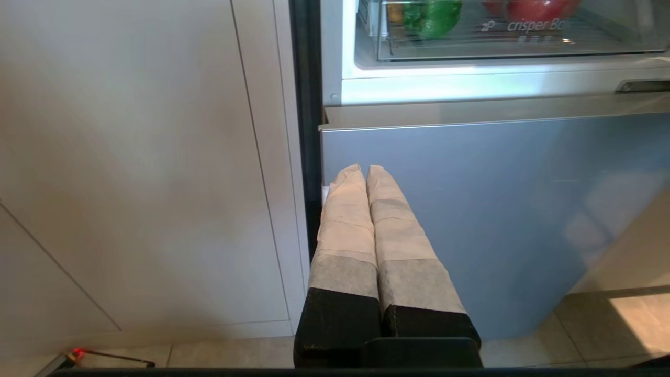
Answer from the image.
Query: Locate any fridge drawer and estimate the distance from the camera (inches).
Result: (502, 40), 19.9 inches
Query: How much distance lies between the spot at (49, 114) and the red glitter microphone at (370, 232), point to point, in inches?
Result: not visible
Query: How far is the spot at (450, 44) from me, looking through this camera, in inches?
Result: 19.4
